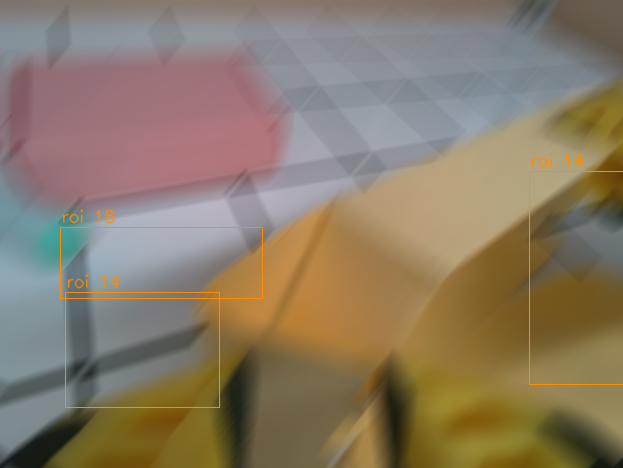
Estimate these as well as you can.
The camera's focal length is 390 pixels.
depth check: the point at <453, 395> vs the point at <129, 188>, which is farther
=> the point at <129, 188>
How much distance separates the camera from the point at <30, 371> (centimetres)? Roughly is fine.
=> about 16 centimetres
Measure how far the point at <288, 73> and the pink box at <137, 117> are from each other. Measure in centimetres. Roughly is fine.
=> about 20 centimetres
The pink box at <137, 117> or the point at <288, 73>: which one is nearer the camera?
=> the pink box at <137, 117>
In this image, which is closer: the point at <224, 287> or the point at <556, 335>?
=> the point at <224, 287>
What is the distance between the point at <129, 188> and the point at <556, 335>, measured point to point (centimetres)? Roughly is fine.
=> about 26 centimetres
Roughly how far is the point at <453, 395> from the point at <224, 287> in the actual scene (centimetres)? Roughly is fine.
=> about 5 centimetres
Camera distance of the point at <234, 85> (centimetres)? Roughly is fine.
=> about 27 centimetres
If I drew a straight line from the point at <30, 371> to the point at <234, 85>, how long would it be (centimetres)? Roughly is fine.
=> about 20 centimetres
